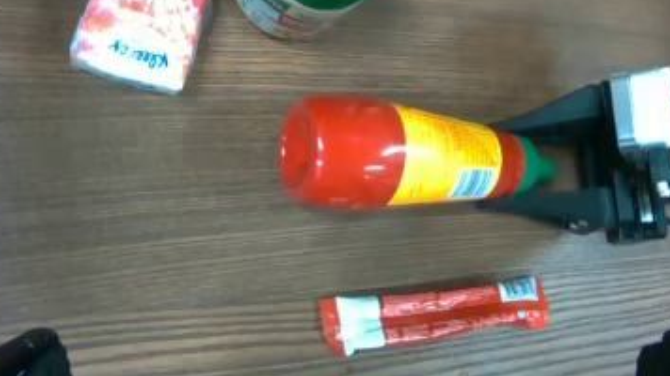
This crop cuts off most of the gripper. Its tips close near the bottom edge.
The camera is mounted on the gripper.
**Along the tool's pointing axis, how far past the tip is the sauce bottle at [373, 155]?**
0.202 metres

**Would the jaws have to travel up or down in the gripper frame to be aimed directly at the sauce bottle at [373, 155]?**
down

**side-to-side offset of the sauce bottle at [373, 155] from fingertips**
0.005 metres to the right

